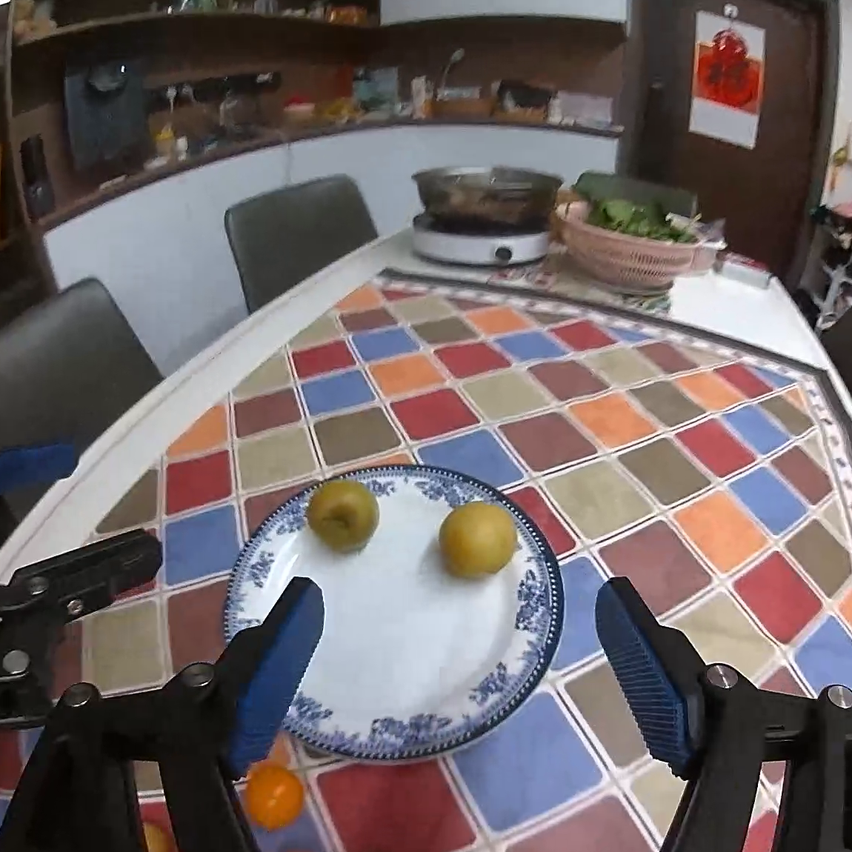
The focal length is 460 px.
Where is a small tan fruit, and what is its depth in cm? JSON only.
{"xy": [479, 538], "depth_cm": 27.2}
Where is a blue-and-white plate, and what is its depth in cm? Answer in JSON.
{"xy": [425, 659], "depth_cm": 25.4}
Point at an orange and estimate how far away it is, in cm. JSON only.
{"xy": [273, 796], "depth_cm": 16.8}
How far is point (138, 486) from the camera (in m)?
0.355
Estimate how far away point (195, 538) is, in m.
0.316
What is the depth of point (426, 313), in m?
0.589
